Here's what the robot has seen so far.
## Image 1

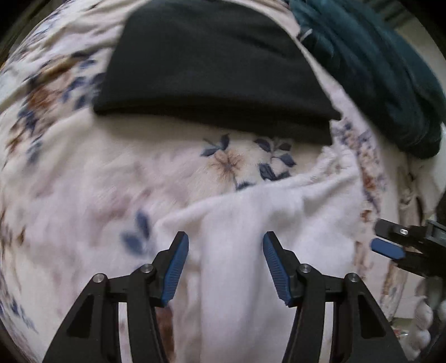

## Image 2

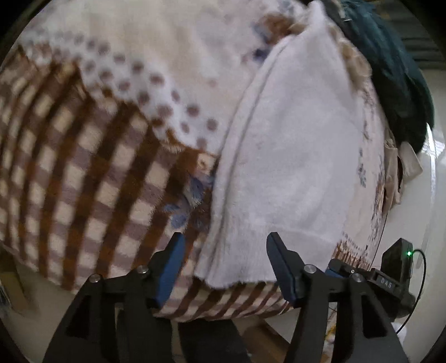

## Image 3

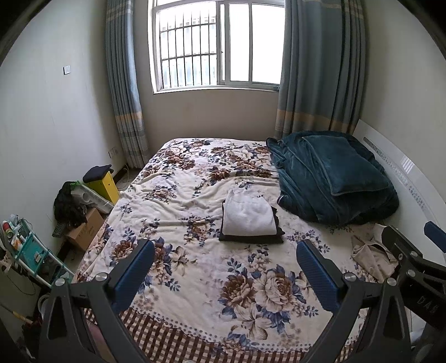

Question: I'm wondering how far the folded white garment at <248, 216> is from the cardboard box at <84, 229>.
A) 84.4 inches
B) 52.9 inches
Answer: B

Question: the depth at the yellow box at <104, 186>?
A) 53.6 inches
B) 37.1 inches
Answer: A

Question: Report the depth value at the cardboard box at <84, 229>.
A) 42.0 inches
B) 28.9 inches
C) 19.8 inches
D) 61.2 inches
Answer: A

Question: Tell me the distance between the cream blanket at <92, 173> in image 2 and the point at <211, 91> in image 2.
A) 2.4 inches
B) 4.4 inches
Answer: B

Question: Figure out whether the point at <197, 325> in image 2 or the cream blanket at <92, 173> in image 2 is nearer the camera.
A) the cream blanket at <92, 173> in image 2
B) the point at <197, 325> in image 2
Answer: A

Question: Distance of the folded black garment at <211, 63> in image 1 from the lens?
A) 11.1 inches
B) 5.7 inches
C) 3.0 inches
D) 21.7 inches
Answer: B

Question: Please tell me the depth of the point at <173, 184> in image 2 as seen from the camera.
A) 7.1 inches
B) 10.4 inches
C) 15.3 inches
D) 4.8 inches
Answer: D

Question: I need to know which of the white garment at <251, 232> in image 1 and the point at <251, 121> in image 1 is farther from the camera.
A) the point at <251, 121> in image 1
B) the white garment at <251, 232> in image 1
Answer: A

